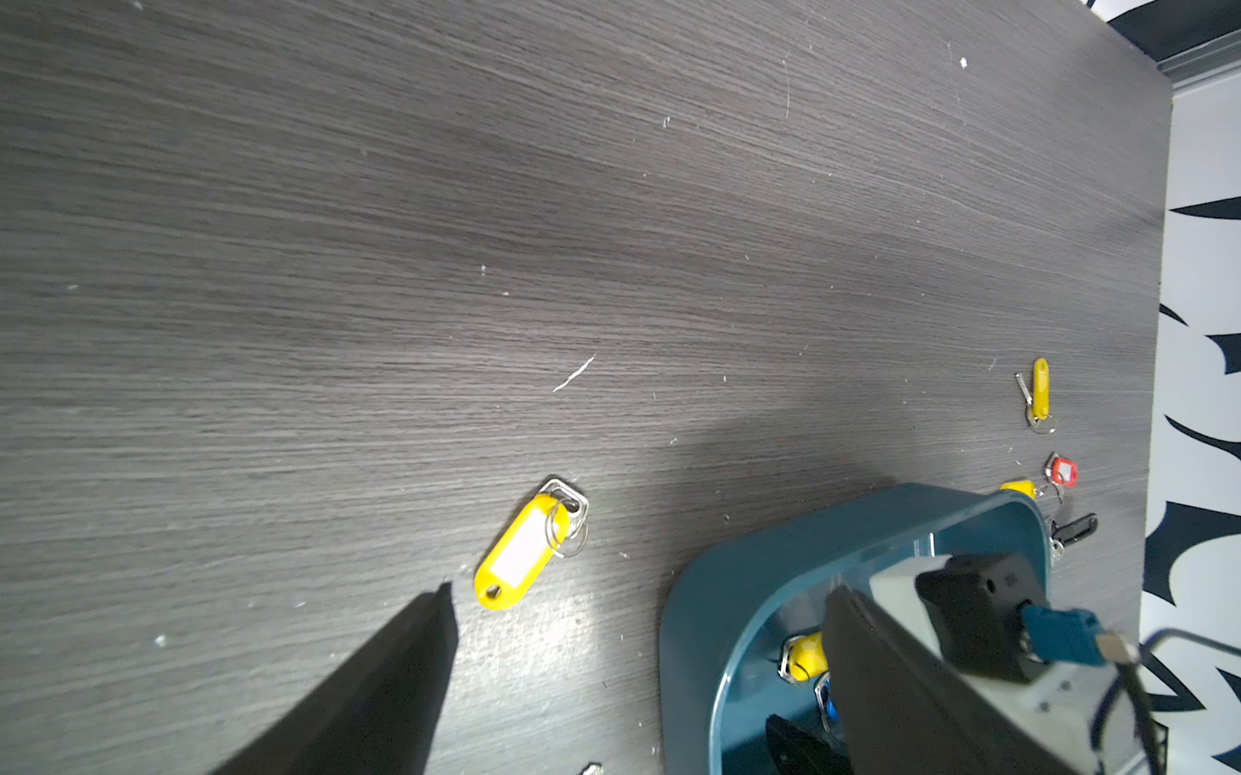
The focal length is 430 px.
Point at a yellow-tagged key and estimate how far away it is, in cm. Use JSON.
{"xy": [514, 563], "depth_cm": 18.3}
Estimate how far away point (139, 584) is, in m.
0.137
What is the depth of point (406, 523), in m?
0.169
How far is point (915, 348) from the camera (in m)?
0.302
